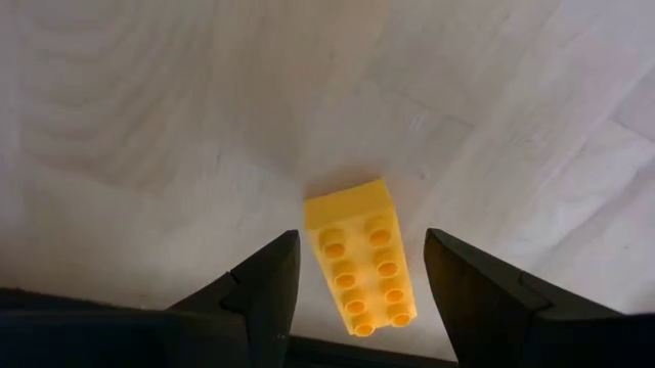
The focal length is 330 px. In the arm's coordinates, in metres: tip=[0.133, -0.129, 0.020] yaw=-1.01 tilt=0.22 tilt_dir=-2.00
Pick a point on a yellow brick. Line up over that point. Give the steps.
Yellow brick: pixel (358, 268)
Where the gripper would land: (355, 224)
Error right in the picture: about 0.002 m
Error up in the picture: about -0.020 m
Picture right, in the arm's axes = (cos(yaw), sin(yaw)) = (cos(-1.01), sin(-1.01)) = (0.532, -0.847)
Picture up, in the arm's axes = (-sin(yaw), cos(yaw)) = (0.847, 0.532)
Move = error right * picture right + error up * picture up = 0.002 * (0.532, -0.847) + (-0.020) * (0.847, 0.532) = (-0.016, -0.012) m
Goal = tip + move = (0.133, -0.129) + (-0.016, -0.012) = (0.117, -0.141) m
Length of the move = sqrt((-0.016)^2 + (-0.012)^2) = 0.02000 m
Lined up to begin with (within 0.02 m)? 0.02000 >= 0.02, so no
